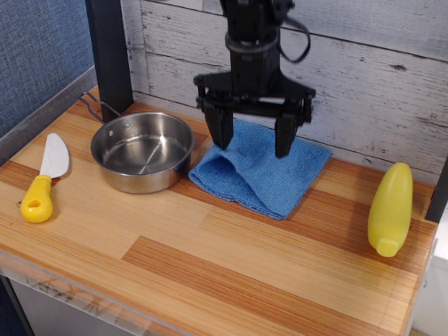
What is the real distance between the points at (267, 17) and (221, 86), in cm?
7.3
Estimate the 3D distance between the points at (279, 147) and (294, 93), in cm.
5.2
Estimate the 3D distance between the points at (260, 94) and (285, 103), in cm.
2.3
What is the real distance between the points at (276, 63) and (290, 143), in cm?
6.7
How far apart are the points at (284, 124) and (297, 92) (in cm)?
2.7
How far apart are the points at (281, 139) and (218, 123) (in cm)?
5.6
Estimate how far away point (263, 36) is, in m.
0.392
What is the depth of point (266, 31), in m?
0.393
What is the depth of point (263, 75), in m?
0.416
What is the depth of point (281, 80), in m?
0.440
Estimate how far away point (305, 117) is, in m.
0.439
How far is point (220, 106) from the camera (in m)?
0.456
